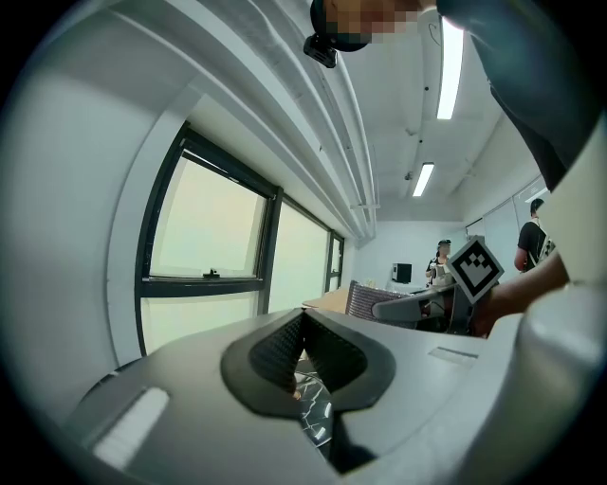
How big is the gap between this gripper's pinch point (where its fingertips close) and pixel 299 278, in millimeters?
1730

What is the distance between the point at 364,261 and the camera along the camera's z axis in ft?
12.056

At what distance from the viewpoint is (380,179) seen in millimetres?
3178

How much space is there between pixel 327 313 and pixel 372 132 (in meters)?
2.850

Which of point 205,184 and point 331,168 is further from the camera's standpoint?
point 331,168

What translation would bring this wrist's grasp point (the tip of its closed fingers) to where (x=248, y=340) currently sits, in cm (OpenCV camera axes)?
(-3.5, -0.2, -4.9)

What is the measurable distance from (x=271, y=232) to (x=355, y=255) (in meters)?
2.792

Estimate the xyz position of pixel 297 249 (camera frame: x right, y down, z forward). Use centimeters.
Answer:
(-6.9, 11.9, 173.6)

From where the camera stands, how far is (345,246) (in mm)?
3421

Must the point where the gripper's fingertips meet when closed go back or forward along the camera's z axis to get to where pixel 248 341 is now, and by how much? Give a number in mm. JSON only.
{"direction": "back", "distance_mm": 50}

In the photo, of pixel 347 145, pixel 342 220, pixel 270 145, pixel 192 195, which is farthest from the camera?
pixel 342 220

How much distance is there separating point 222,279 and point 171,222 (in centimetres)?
48.5

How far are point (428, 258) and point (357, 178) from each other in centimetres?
333.4

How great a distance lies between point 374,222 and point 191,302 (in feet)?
9.738

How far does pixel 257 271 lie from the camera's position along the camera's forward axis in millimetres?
1160

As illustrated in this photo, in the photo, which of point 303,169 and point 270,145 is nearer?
point 270,145

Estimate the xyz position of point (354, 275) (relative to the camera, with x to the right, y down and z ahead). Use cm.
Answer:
(138.2, 95.5, 366.9)

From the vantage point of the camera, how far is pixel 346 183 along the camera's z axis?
1.471 meters

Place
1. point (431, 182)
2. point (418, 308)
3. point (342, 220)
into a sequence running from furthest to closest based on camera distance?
point (431, 182)
point (342, 220)
point (418, 308)

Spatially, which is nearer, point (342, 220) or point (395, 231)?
point (342, 220)

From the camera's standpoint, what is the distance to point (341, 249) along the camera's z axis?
3.357 m

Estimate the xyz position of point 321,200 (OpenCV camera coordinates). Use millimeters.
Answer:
(198, -436, 1530)

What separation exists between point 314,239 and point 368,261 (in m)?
2.260

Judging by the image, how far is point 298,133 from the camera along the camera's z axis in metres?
0.914

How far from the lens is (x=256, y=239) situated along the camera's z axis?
1.206m

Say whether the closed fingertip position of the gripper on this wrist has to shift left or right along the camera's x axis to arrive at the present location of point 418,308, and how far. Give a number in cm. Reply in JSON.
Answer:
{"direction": "right", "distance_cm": 14.8}

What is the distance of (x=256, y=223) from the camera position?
1.200 metres
